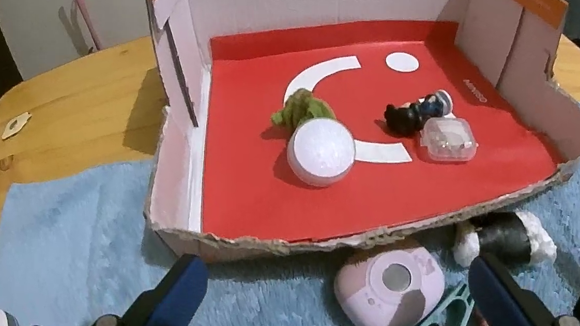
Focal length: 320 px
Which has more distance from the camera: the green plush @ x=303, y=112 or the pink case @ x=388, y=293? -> the green plush
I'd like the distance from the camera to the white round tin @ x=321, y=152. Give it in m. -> 0.181 m
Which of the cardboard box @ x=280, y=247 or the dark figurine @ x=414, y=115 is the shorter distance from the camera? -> the cardboard box
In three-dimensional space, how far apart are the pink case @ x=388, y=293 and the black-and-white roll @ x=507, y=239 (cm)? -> 7.7 cm
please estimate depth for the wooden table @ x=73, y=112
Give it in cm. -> 24.7 cm
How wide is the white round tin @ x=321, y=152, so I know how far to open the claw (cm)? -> 4.1 cm
